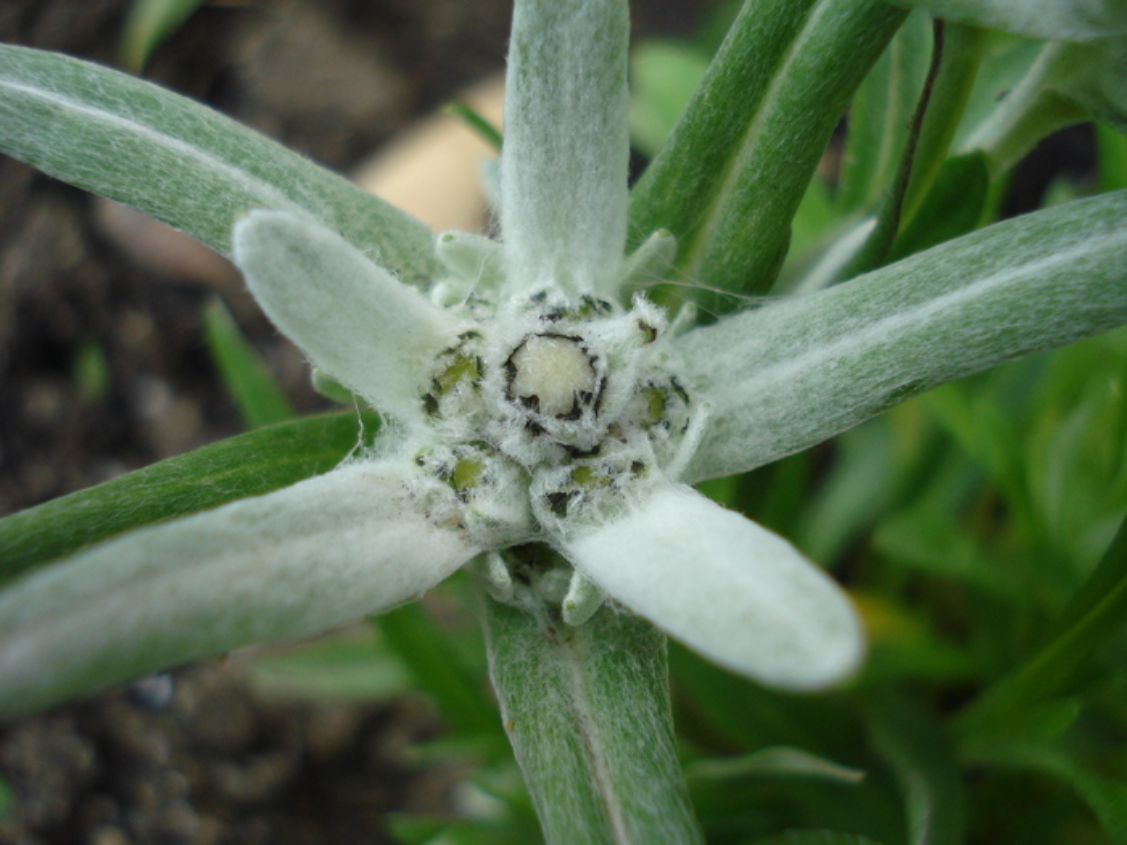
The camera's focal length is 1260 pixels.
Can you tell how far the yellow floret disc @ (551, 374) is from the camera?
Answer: Roughly 0.067 m from the viewpoint.
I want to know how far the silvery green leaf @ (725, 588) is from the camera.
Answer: About 0.057 m.
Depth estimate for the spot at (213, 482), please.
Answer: About 0.067 m from the camera.
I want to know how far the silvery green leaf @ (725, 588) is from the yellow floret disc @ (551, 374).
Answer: It comes to 0.016 m.
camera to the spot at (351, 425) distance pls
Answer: I'd say 0.075 m.
